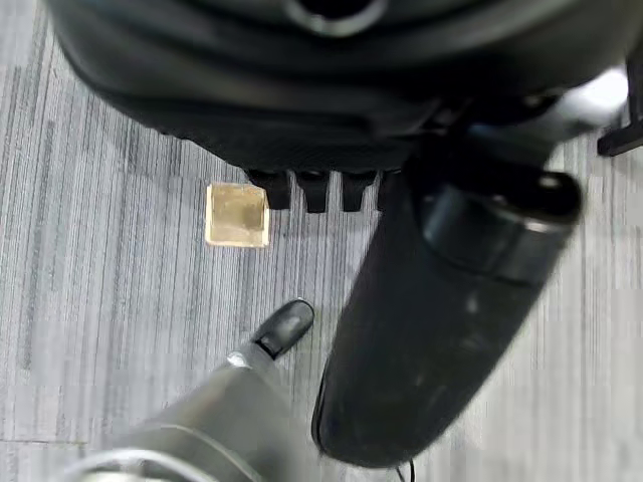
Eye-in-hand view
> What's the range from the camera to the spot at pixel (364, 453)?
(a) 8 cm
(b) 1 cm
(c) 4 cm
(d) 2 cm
a
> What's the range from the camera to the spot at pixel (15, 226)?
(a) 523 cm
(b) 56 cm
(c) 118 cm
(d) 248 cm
b
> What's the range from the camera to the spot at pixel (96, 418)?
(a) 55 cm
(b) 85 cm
a
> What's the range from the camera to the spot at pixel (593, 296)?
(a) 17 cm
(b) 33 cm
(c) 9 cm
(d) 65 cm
d
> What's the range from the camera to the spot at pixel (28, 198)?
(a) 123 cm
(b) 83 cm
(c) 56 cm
c
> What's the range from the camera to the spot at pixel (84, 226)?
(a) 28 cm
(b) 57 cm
b
